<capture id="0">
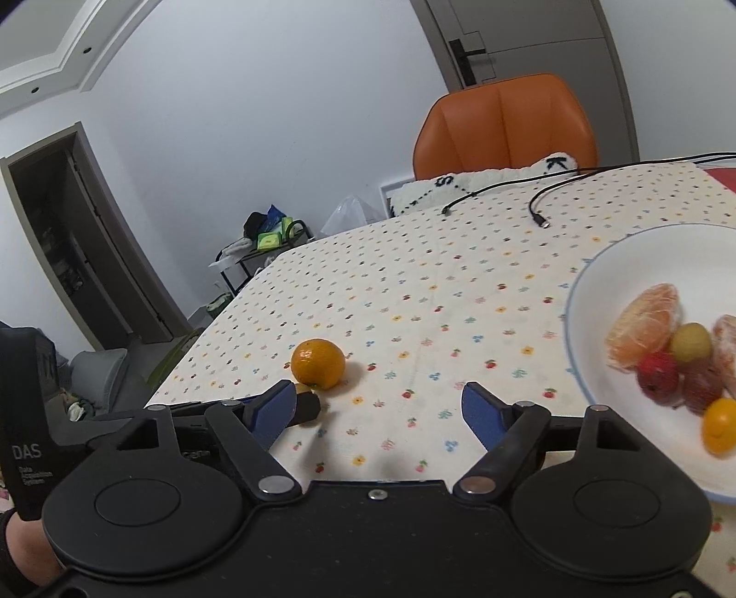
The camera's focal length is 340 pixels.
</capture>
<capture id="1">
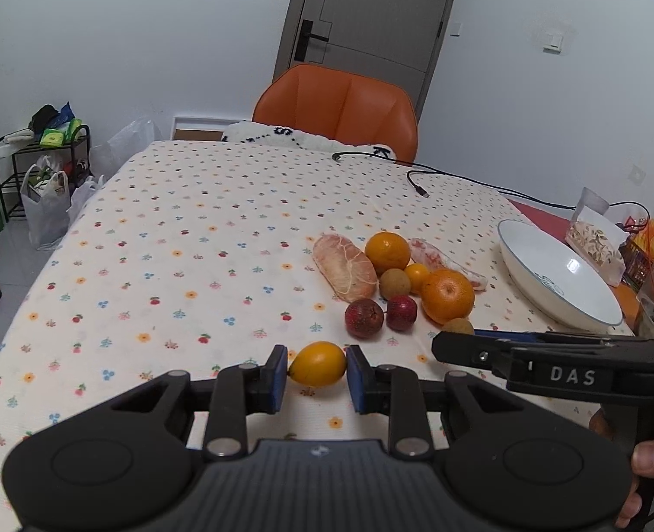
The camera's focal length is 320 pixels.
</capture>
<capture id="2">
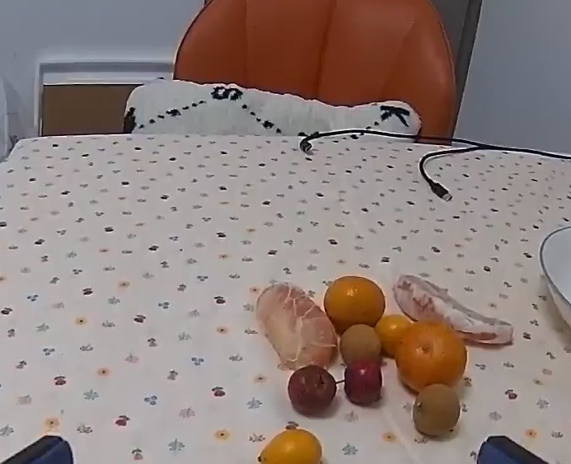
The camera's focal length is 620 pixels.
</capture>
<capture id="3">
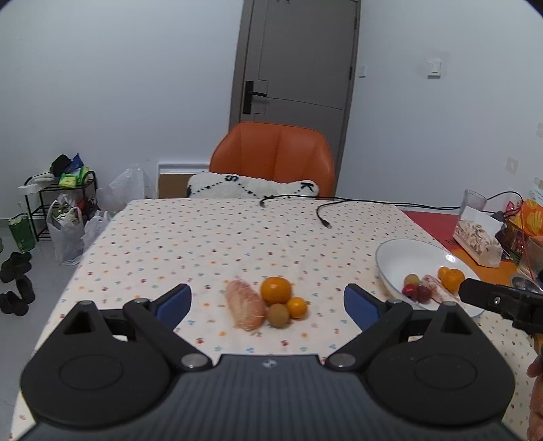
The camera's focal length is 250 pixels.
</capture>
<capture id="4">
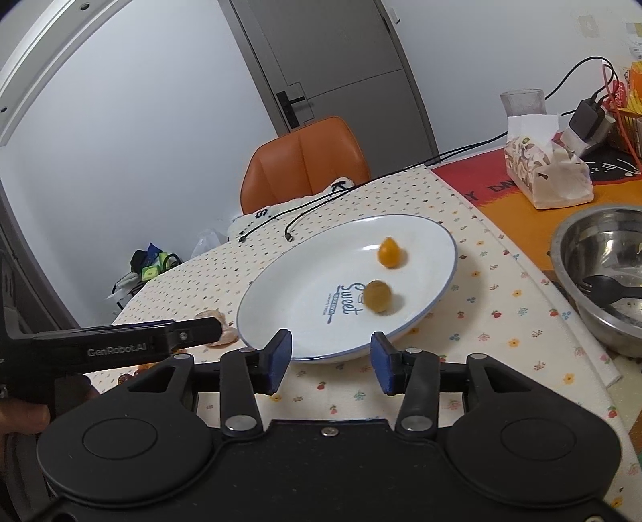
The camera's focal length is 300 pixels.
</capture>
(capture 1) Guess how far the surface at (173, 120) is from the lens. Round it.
Its depth is about 142 centimetres.

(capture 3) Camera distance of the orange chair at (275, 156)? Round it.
97 centimetres.

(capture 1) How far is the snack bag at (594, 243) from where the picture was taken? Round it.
It's roughly 46 centimetres from the lens.

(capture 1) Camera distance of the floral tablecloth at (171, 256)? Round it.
Around 23 centimetres.

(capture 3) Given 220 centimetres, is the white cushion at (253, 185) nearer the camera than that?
Yes

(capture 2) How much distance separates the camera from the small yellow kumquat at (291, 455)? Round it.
27 centimetres from the camera.

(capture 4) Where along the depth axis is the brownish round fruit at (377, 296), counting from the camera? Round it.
Depth: 24 centimetres.

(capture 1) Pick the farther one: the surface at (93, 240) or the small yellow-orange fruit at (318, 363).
Probably the surface at (93, 240).

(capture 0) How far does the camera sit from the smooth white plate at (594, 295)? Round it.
17 centimetres.

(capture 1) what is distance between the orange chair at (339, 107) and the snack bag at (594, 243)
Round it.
Just about 77 centimetres.

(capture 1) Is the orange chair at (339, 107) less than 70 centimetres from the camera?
No

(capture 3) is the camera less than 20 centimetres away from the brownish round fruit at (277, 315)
No

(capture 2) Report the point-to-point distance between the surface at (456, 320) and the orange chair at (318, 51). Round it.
The distance is about 77 centimetres.

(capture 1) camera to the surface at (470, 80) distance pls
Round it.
129 centimetres or so.

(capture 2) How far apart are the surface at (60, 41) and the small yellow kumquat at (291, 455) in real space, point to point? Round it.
That's roughly 170 centimetres.

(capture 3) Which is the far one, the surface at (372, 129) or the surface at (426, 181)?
The farther one is the surface at (372, 129).

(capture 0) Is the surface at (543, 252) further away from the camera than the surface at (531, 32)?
No

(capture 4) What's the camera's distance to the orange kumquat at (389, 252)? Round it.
The depth is 28 centimetres.

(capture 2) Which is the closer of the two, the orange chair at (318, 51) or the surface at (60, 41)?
The orange chair at (318, 51) is closest.

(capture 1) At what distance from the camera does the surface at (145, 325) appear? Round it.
I'd say 17 centimetres.

